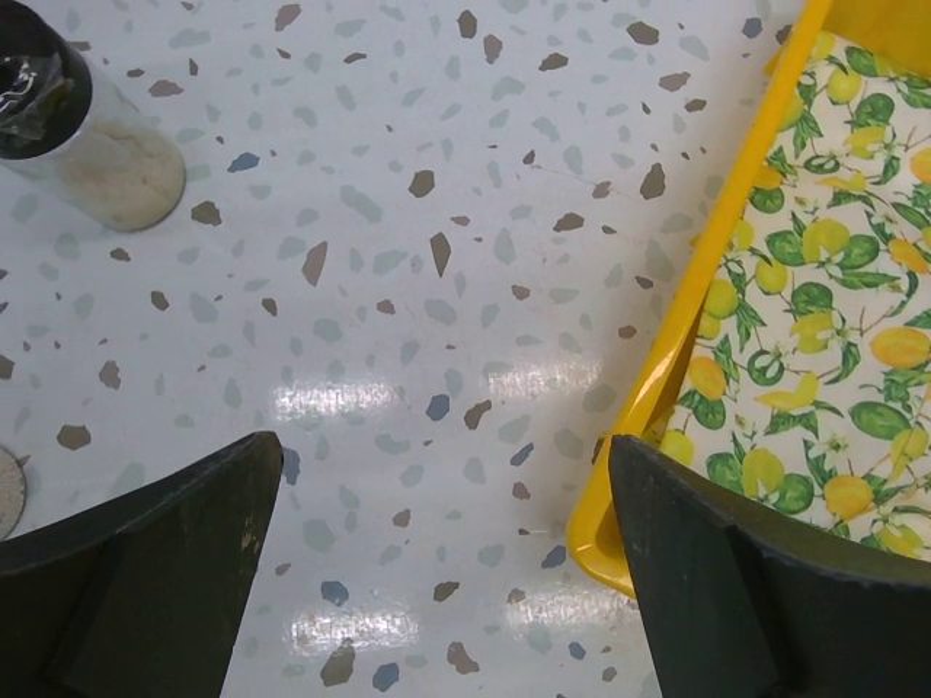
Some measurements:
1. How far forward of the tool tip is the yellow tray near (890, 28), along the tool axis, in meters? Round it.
~0.28 meters
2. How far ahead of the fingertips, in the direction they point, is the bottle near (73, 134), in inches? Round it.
~6 inches
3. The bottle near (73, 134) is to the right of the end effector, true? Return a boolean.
false
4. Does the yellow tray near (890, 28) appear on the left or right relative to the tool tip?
right
